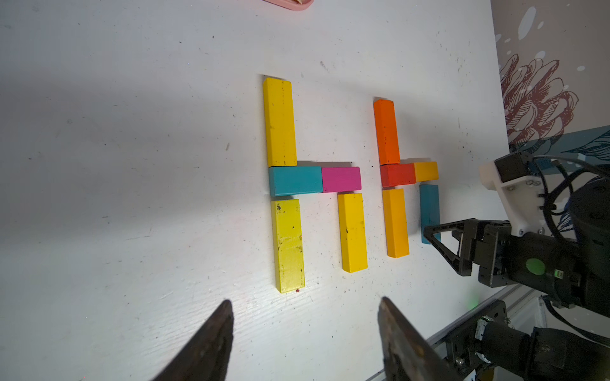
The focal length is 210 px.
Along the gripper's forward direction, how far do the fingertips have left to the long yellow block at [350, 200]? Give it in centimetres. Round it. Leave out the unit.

17

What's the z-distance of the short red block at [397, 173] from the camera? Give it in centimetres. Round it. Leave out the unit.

31

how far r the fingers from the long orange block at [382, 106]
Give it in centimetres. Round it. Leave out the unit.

29

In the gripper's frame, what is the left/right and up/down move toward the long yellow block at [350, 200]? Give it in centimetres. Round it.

6 to the right, 4 down

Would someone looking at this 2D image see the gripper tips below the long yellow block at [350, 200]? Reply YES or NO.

YES.

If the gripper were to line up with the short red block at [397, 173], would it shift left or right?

right

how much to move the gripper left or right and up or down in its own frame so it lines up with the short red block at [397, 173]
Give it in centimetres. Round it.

14 to the right, 4 down

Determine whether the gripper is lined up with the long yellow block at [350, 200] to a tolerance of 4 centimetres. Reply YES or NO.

NO.

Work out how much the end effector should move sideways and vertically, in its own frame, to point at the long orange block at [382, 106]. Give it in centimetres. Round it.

11 to the right, 5 up

